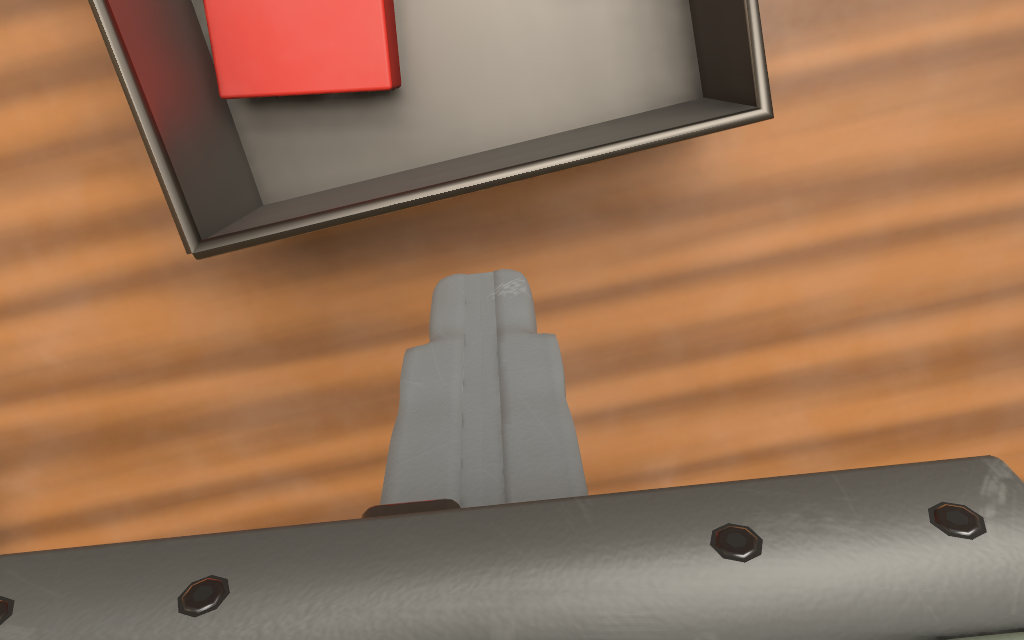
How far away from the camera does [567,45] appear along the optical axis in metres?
0.367

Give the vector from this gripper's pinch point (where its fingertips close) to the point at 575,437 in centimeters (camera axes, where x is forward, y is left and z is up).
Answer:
(-5.8, -1.5, -1.9)

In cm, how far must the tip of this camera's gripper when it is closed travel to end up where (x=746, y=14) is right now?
19.1

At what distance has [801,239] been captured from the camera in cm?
40.4

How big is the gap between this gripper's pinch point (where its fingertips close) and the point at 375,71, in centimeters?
21.4

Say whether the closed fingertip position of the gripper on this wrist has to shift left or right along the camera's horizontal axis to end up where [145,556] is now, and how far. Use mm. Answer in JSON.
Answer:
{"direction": "left", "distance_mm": 31}

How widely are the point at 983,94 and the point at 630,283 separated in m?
0.202

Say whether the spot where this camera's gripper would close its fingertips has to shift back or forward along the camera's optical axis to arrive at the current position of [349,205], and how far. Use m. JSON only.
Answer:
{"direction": "forward", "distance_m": 0.141}

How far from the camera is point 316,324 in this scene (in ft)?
1.369

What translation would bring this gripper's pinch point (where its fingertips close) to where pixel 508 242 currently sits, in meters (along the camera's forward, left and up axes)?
(0.239, -0.004, 0.040)

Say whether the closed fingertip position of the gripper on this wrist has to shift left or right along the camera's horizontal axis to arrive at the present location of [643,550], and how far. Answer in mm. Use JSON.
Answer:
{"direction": "right", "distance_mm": 18}

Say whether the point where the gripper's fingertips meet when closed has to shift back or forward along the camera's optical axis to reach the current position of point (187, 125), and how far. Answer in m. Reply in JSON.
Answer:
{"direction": "forward", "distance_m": 0.159}

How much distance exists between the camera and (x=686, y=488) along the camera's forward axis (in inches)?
3.02

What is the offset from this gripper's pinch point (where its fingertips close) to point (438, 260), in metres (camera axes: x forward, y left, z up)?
(0.242, 0.034, 0.031)

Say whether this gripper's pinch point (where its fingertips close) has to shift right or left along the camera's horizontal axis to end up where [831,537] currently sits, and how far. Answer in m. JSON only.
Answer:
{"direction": "right", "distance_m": 0.036}

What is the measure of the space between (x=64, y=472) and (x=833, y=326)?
0.461 metres

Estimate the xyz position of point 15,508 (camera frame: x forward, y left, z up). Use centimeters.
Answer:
(45.5, 30.5, -11.6)

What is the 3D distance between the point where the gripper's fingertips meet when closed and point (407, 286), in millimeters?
253

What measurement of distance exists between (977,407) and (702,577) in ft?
1.486

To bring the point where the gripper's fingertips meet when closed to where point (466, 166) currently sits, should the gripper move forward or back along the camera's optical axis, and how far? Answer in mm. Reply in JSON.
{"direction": "forward", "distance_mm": 175}
